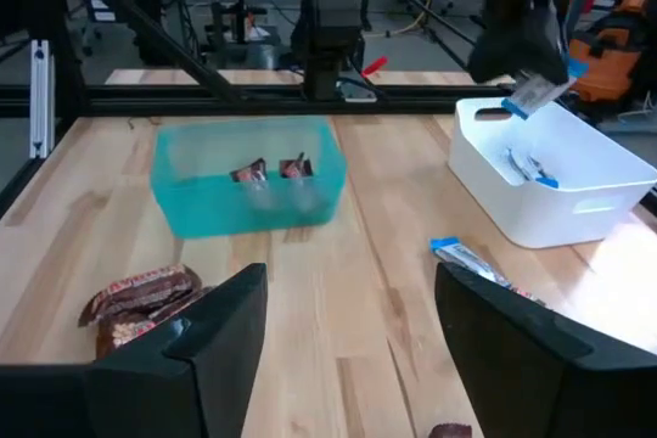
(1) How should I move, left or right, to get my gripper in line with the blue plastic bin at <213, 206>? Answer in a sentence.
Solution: Relative to the gripper, the blue plastic bin at <213, 206> is on the left.
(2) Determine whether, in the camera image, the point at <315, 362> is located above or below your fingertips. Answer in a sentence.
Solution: In the camera image, the point at <315, 362> is below the fingertips.
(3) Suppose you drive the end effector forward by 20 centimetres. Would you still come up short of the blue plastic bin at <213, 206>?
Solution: yes
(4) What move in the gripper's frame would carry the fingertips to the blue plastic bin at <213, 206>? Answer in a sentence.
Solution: The hand-frame displacement from the fingertips to the blue plastic bin at <213, 206> is 11.6 centimetres to the left, 6.6 centimetres down and 25.6 centimetres forward.
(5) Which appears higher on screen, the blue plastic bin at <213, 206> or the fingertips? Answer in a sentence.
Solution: In the image, the blue plastic bin at <213, 206> appears higher than the fingertips.
